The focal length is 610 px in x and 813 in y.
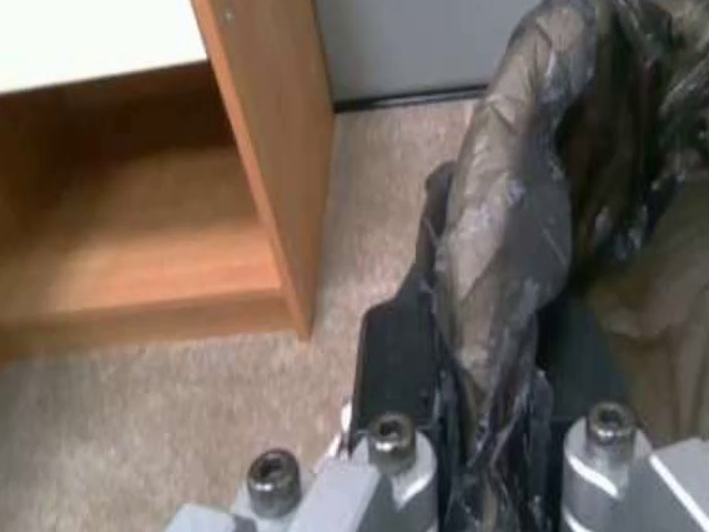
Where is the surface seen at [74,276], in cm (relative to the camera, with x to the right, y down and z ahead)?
(-30.6, 0.9, 70.8)

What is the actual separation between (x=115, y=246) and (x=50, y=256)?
0.08 meters

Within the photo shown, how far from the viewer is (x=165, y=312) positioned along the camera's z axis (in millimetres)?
675

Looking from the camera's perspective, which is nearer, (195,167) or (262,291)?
(262,291)

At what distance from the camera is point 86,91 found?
87.1 centimetres

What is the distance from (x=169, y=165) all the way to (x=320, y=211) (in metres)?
0.20

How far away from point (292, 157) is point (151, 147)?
0.879 feet

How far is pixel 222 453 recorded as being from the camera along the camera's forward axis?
2.027 ft

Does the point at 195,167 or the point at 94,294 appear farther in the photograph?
the point at 195,167

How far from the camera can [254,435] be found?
2.048ft

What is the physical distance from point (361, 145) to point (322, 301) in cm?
21.3

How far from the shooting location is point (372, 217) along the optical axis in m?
0.76

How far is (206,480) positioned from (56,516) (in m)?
0.15

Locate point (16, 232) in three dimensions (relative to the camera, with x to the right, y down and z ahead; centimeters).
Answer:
(-39.6, -2.9, 76.7)

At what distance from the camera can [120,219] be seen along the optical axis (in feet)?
2.45

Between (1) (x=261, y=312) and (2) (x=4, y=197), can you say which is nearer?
(1) (x=261, y=312)

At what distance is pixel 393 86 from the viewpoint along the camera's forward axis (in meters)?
0.88

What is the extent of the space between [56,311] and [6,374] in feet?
0.34

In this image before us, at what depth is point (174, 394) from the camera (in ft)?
2.20

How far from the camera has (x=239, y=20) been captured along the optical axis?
490 mm

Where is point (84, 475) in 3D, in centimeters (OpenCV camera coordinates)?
(-26.6, 15.6, 63.7)
